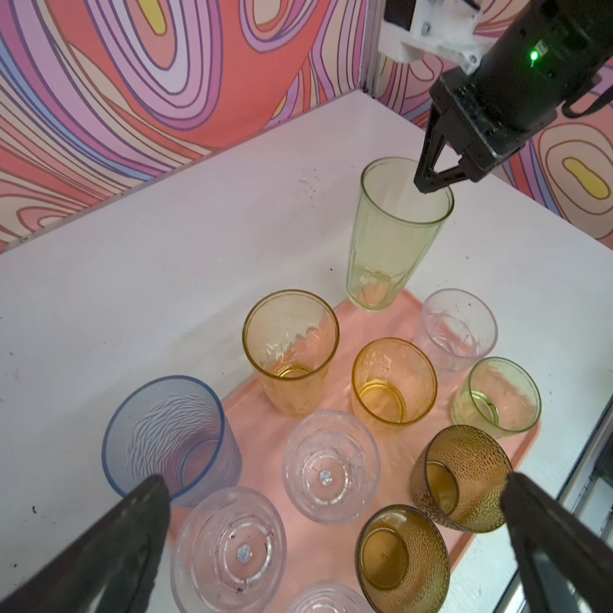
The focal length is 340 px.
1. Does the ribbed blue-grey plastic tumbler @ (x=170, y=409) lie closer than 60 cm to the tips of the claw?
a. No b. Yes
b.
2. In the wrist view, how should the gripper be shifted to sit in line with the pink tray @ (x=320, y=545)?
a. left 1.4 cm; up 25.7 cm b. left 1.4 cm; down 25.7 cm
b.
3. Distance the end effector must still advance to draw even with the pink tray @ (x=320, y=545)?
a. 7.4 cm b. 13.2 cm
b.
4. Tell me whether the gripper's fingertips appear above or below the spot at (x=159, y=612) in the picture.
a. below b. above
b.
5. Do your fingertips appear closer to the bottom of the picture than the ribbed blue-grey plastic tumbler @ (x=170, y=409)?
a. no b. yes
b.
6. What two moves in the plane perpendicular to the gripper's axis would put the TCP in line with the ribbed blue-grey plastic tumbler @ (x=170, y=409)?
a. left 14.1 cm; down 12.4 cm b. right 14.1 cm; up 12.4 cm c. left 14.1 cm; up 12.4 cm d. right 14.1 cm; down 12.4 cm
a.
